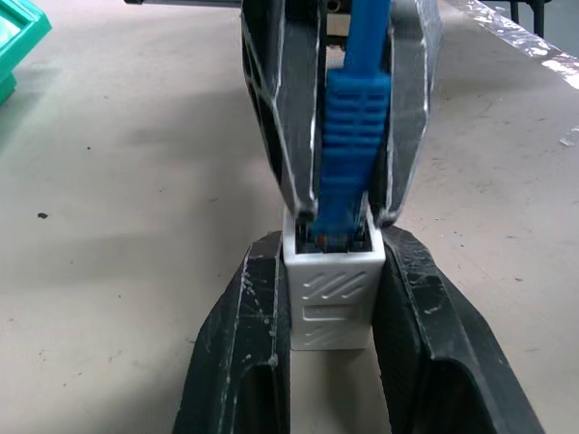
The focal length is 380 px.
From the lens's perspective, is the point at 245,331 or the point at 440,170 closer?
the point at 245,331

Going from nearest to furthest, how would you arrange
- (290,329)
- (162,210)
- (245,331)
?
(245,331) → (290,329) → (162,210)

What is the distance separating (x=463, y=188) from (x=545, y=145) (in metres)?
0.045

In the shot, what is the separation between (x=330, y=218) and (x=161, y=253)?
0.199 feet

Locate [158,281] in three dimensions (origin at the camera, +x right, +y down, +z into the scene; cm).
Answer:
(-3.7, 1.8, 10.8)

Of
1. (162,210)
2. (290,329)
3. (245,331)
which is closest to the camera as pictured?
(245,331)

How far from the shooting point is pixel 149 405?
0.085 m

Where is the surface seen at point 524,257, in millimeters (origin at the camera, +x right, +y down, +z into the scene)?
(68, 12, 108)

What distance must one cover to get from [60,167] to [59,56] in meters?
0.113

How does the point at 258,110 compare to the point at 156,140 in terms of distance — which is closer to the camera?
the point at 258,110

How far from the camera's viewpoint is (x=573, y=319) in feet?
0.308

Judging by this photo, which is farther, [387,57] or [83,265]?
[83,265]

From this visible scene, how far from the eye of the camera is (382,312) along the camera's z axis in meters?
0.077

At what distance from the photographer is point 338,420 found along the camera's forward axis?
8.2cm

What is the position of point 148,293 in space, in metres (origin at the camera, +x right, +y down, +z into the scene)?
(-0.039, 0.021, 0.105)

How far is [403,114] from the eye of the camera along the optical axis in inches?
2.69

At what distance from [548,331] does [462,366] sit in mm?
52

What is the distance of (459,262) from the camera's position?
0.353 feet

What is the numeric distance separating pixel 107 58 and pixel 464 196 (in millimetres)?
205

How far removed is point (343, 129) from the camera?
0.214 ft

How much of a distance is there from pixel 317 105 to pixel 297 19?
0.017 m

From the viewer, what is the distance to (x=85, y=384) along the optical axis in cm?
8.9

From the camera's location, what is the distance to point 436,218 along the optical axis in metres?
0.119
